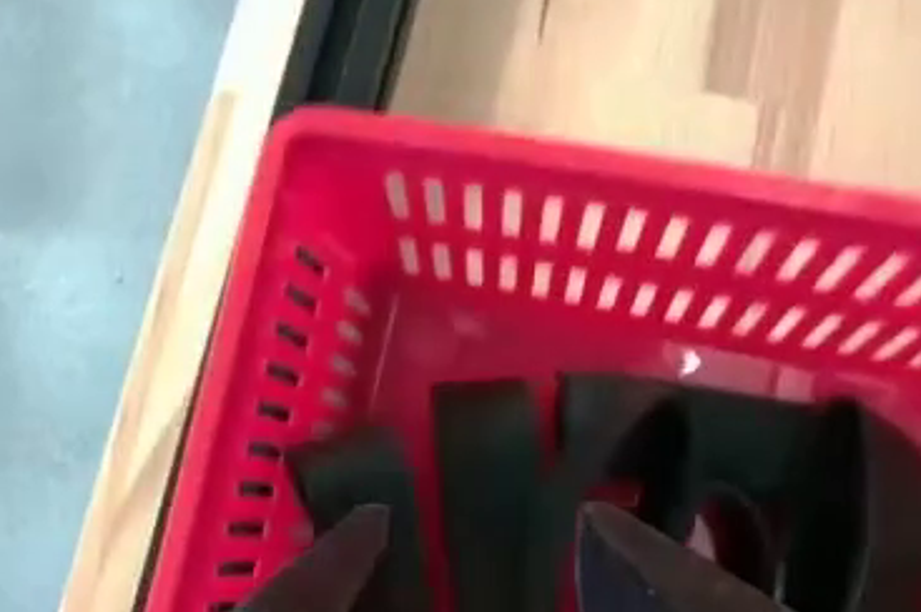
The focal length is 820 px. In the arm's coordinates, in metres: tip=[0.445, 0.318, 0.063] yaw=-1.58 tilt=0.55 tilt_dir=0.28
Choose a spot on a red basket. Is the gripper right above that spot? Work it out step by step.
Red basket: at (460, 254)
Spot straight below the gripper: (513, 545)
Gap right in the image: about -0.009 m
Gap up in the image: about 0.055 m
Image right, in the arm's axes = (cos(yaw), sin(yaw)) = (cos(-1.58), sin(-1.58)) = (-0.009, -1.000)
Image up, in the arm's axes = (-sin(yaw), cos(yaw)) = (1.000, -0.009)
Move = gap right * image right + gap up * image up = -0.009 * (-0.009, -1.000) + 0.055 * (1.000, -0.009) = (0.055, 0.009) m
New position = tip + move = (0.445, 0.318) + (0.055, 0.009) = (0.500, 0.327) m
Distance to move = sqrt(0.055^2 + 0.009^2) = 0.056 m
Lined up (within 0.02 m)? 0.056 >= 0.02, so no
